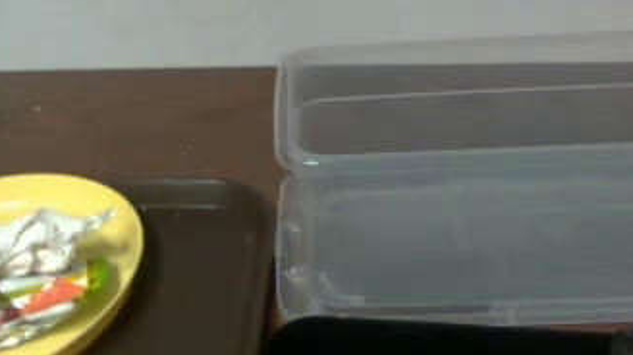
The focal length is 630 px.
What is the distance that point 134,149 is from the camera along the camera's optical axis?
48.0cm

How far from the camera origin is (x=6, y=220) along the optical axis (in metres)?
0.390

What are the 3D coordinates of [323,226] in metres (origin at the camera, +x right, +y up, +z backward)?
(0.003, -0.023, -0.297)

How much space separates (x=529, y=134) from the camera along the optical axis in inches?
15.71

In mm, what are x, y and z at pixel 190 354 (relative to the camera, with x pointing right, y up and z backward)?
(-63, -87, -309)

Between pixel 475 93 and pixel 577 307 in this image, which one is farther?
pixel 475 93

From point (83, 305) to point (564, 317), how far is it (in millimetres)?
247

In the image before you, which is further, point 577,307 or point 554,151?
point 577,307

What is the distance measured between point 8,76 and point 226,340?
1.427 ft

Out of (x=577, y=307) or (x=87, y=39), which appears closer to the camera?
(x=577, y=307)

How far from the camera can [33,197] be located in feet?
1.302

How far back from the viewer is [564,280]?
1.065 feet

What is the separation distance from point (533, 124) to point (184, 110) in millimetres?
284

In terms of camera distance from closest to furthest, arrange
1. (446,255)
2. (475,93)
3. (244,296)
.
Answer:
(446,255)
(244,296)
(475,93)

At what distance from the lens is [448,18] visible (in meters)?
0.580

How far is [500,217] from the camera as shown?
0.298m

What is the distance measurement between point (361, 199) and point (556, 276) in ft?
0.376

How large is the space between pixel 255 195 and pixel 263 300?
9.3 cm

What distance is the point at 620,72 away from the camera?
0.386m

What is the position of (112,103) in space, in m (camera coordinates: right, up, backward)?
(-0.183, 0.067, -0.550)

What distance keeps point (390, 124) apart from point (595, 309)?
0.501ft

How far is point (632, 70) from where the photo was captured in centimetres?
38.5

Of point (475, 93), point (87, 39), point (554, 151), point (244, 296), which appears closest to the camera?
point (554, 151)
